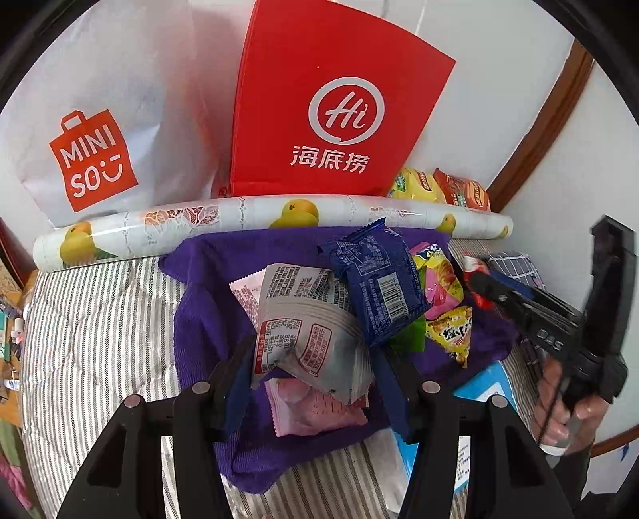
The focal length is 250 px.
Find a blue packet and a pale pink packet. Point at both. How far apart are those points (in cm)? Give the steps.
Blue packet: at (371, 260), depth ≈ 11.0 cm
Pale pink packet: at (300, 409), depth ≈ 16.3 cm
Difference across the image ≈ 11.2 cm
Depth difference = 16.3 - 11.0 = 5.3 cm
Distance = sqrt(difference across the image^2 + depth difference^2) = sqrt(11.2^2 + 5.3^2) = 12.4 cm
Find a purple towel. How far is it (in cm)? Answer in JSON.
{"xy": [209, 319], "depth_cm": 17.8}
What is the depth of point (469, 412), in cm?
6.2
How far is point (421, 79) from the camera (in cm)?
18.5
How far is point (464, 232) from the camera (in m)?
0.377
